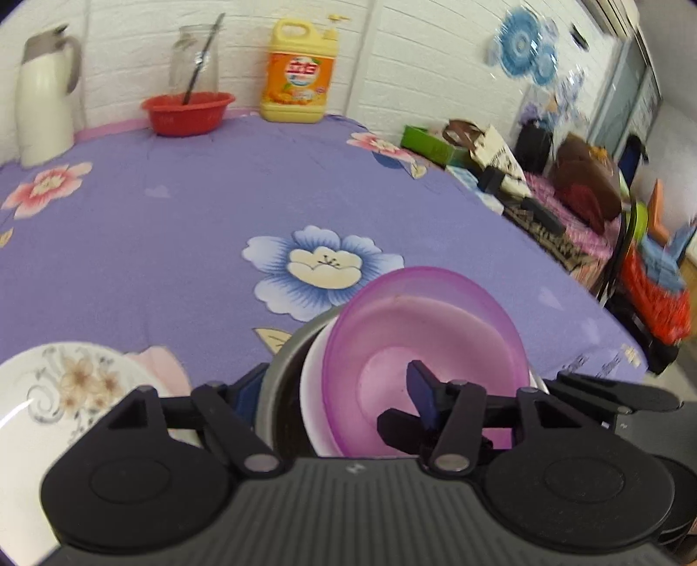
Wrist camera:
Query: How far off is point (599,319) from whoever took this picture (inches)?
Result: 13
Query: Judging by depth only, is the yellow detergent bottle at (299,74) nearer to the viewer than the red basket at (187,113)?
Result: No.
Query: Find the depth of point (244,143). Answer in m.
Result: 0.47
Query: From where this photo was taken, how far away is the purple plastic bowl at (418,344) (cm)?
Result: 16
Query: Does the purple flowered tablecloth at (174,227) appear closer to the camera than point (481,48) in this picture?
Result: Yes.
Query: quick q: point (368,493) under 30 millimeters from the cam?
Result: No.
